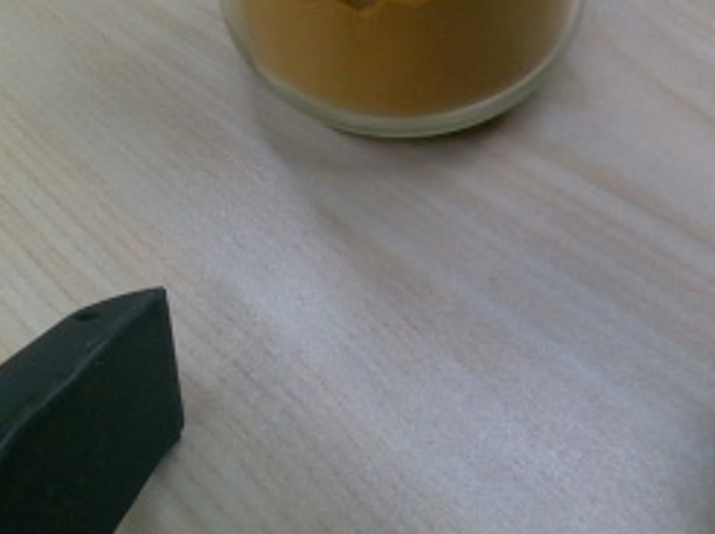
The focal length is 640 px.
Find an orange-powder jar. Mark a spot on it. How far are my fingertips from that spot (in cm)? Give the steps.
Where the fingertips would meet: at (478, 308), depth ≈ 11.2 cm
Orange-powder jar: at (401, 10), depth ≈ 12.7 cm
Forward = object depth - fingertip depth = 12.7 - 11.2 = 1.5 cm
Right of the fingertips ≈ -1.4 cm
Down from the fingertips ≈ -5.9 cm
Total distance = √(forward² + right² + down²) = √(1.5² + (-1.4)² + (-5.9)²) = 6.2 cm
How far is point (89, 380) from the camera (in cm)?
7.1
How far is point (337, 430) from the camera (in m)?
0.122
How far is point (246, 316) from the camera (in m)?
0.134
